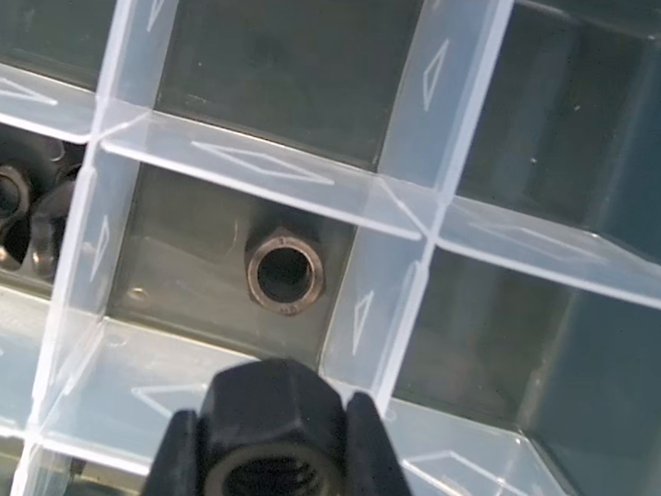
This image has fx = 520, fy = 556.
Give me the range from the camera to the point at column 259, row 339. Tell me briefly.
Maybe 17 cm.
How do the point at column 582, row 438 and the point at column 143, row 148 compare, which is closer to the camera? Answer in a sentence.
The point at column 143, row 148 is closer to the camera.
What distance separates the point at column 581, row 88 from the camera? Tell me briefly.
Close to 17 cm.
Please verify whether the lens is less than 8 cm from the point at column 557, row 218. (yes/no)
no
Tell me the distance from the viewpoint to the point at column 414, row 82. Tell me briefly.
15 cm or so.
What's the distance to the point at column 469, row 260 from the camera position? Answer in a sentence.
The depth is 18 cm.
